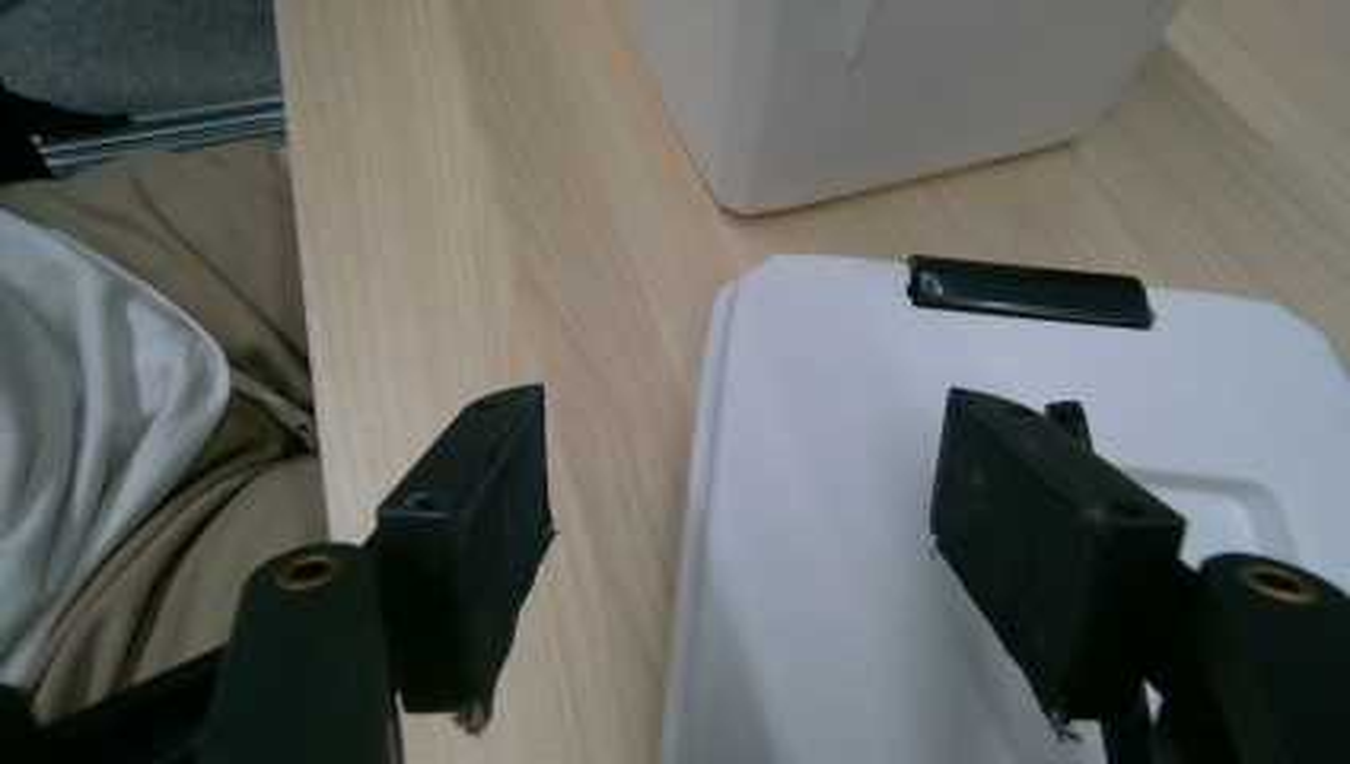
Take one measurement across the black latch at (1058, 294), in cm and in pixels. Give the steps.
True span ≈ 6.7 cm
Edge pixels: (913, 280), (1147, 304)
Apparent span = √((1147 − 913)² + (304 − 280)²) = 235 px
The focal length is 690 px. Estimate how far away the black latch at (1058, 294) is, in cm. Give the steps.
Depth = focal length × true span ÷ apparent span = 690 × 6.7 ÷ 235 = 19.7 cm
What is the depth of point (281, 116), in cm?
110.4
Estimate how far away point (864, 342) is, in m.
0.19
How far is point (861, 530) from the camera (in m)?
0.17
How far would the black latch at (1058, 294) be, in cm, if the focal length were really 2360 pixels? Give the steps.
Depth = focal length × true span ÷ apparent span = 2360 × 6.7 ÷ 235 = 67.3 cm
